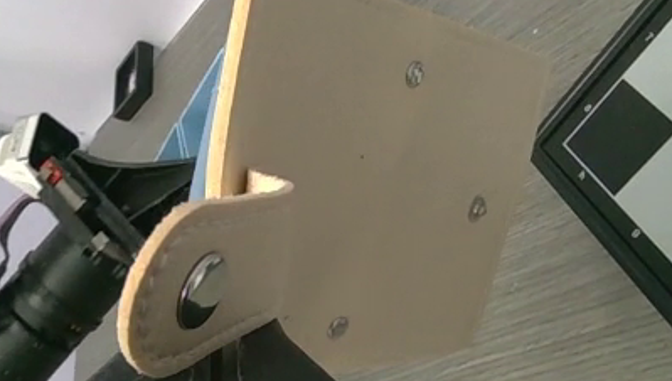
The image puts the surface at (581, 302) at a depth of 33.1 cm.
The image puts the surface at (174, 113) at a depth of 74.1 cm.
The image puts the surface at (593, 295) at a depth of 32.7 cm.
